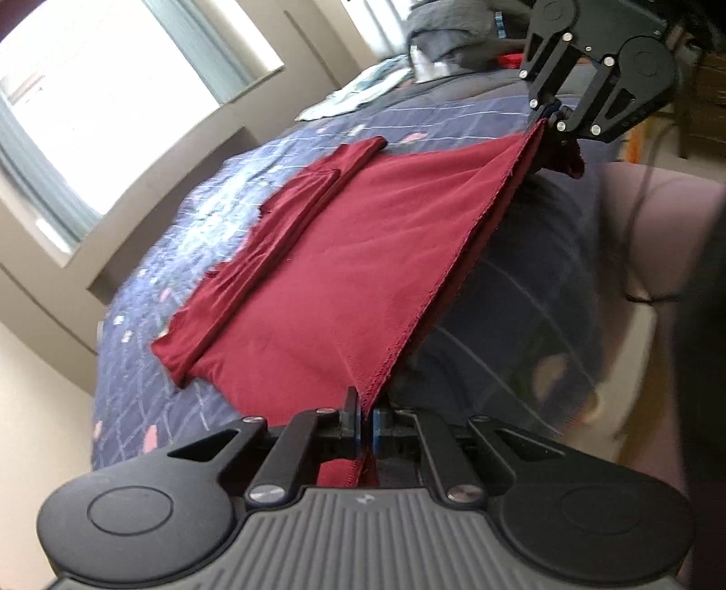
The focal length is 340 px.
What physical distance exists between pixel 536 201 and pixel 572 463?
0.267 meters

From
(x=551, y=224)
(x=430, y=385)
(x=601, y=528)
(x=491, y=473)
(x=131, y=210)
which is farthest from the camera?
(x=131, y=210)

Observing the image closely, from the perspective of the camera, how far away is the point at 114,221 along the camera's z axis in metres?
1.448

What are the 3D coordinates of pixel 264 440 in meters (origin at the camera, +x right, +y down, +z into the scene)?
(-0.029, 0.036, 0.088)

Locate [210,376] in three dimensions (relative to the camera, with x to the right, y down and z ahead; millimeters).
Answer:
(-176, 71, 346)

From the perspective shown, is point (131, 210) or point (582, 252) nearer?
point (582, 252)

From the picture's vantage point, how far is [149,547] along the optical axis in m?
0.037

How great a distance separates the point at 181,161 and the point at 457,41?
1.627 meters

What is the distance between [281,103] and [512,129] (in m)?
2.000

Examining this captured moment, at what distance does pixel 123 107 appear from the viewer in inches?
62.57

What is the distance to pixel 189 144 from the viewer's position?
1.587m

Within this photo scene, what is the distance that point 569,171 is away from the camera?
207 mm

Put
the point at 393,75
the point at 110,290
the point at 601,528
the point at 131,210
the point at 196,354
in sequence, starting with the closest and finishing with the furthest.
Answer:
the point at 601,528, the point at 196,354, the point at 393,75, the point at 131,210, the point at 110,290

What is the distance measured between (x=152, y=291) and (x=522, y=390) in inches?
35.82

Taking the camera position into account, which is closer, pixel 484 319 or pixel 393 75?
pixel 484 319

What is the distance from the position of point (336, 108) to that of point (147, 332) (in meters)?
1.038

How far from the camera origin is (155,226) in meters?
1.754

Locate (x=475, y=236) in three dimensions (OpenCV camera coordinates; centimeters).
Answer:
(5.6, -4.0, 16.4)

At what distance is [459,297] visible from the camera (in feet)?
0.798

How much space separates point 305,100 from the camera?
1.917 meters

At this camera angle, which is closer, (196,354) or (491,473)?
(491,473)

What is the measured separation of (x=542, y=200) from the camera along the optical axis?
0.264 meters

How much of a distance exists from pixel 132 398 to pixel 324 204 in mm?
450
